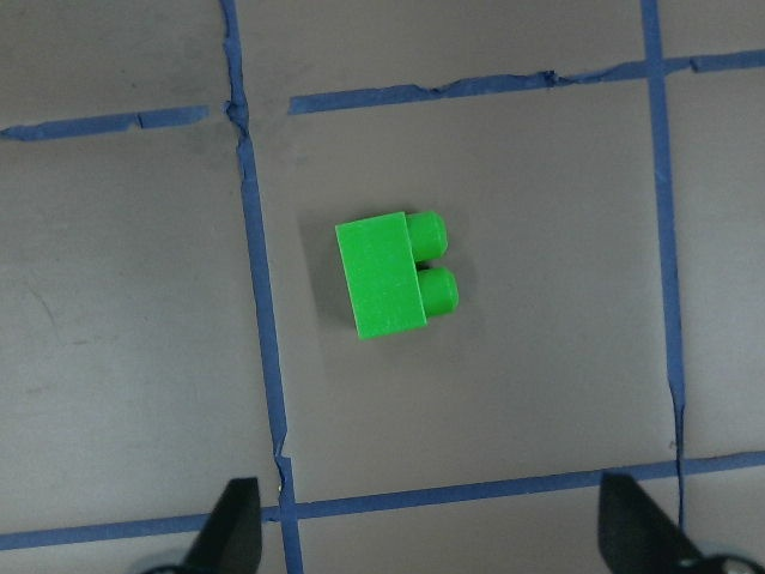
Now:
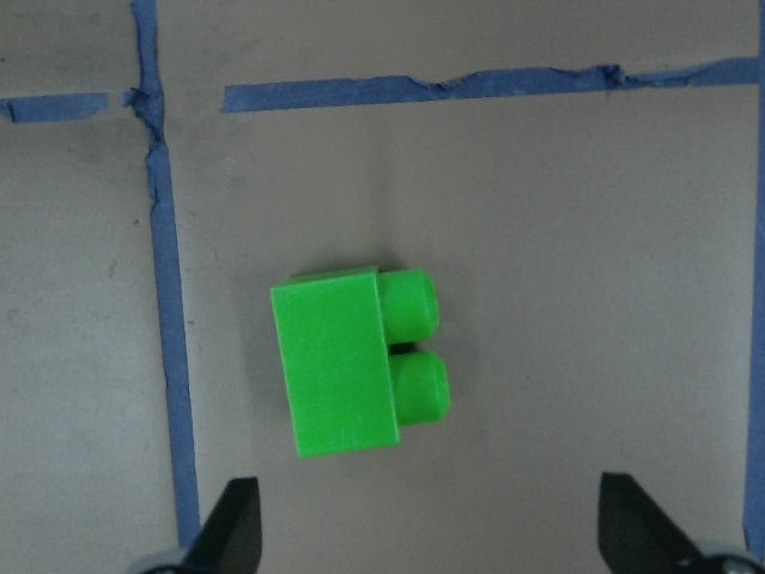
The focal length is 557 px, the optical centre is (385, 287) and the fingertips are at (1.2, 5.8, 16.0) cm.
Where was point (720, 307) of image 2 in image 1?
[635, 227]
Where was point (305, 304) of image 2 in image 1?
[359, 234]
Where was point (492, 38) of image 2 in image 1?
[469, 57]
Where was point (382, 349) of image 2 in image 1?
[411, 262]
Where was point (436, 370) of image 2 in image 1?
[448, 278]
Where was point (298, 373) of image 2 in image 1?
[356, 280]
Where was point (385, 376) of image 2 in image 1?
[415, 280]
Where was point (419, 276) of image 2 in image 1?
[432, 215]
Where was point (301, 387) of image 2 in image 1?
[358, 289]
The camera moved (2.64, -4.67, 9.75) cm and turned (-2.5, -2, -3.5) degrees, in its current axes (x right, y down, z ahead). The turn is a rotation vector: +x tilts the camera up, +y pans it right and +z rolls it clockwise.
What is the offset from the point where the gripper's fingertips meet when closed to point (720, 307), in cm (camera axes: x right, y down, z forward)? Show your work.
In image 1: (635, 227)
Lens distortion: small
Without the rotation = (635, 227) rotated by (2.5, 2, 3.5) degrees = (664, 217)
Disparity in y = 217 - 307 = -90 px
Pixels from centre = 217 - 287 = -70 px
Depth = (focal length * move down - pixels from centre * move ahead) / disparity = (557 * (-4.67) - (-70) * 9.75) / (-90) = (-2601.19 - (-682.5)) / (-90) = -1918.69 / (-90) = 21.3 cm
Right of the camera = (x - centre x) * depth / focal length = (720 - 385) * 21.3 / 557 = 12.8 cm
Down from the camera = (y - centre y) * depth / focal length = (307 - 287) * 21.3 / 557 = 0.8 cm
Offset = (right, down, depth) - fingertips = (12.8, 0.8, 21.3) - (1.2, 5.8, 16.0) = (11.6, -5.0, 5.3) cm
Between the fingers? no
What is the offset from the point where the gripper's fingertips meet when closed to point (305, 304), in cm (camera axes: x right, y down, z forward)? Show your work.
In image 1: (359, 234)
Lens distortion: small
Without the rotation = (359, 234) rotated by (2.5, 2, 3.5) degrees = (382, 209)
Disparity in y = 209 - 304 = -95 px
Pixels from centre = 209 - 287 = -78 px
Depth = (focal length * move down - pixels from centre * move ahead) / disparity = (557 * (-4.67) - (-78) * 9.75) / (-95) = (-2601.19 - (-760.5)) / (-95) = -1840.69 / (-95) = 19.4 cm
Right of the camera = (x - centre x) * depth / focal length = (305 - 385) * 19.4 / 557 = -2.8 cm
Down from the camera = (y - centre y) * depth / focal length = (304 - 287) * 19.4 / 557 = 0.6 cm
Offset = (right, down, depth) - fingertips = (-2.8, 0.6, 19.4) - (1.2, 5.8, 16.0) = (-4.0, -5.2, 3.4) cm
Between the fingers? no
